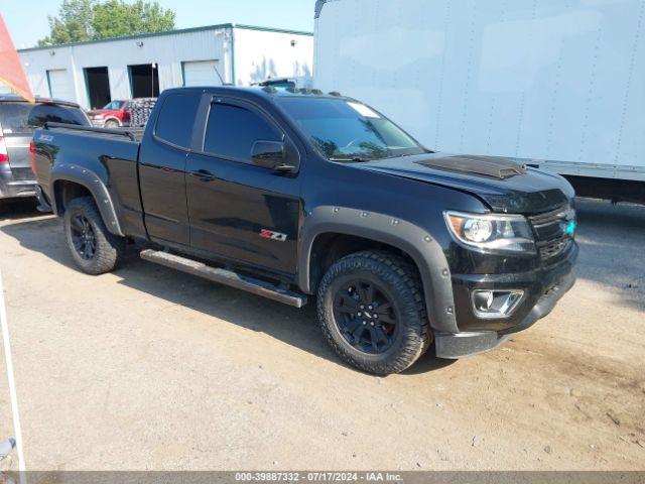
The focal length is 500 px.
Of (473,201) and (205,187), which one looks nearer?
(473,201)

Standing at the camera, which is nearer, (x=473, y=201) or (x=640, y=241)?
(x=473, y=201)

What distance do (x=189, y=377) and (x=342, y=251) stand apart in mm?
1402

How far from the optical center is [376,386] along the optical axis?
3398mm

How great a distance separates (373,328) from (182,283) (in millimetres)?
2555

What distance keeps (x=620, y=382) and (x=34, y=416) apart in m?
3.79

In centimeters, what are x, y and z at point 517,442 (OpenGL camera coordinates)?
(111, -114, -285)

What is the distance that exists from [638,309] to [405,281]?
2858 mm

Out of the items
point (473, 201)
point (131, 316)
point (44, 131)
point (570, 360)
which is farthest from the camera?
point (44, 131)

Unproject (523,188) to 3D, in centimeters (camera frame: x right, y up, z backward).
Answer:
(132, 35, -328)

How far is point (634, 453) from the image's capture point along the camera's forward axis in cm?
276

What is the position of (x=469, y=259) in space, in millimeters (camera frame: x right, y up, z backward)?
(873, -105, -2980)

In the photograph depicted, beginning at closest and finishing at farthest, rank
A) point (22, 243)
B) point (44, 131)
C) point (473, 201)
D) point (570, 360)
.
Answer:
point (473, 201), point (570, 360), point (44, 131), point (22, 243)

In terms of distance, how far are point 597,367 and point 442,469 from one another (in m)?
1.69

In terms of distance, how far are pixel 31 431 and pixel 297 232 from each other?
80.5 inches

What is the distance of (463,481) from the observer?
8.43ft

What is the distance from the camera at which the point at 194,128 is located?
14.3 ft

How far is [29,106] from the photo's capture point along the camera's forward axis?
7.60m

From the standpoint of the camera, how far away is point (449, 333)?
3148 millimetres

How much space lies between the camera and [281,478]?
8.46 feet

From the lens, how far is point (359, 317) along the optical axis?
11.5ft

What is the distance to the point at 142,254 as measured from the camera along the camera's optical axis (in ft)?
15.7

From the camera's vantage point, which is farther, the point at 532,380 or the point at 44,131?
the point at 44,131
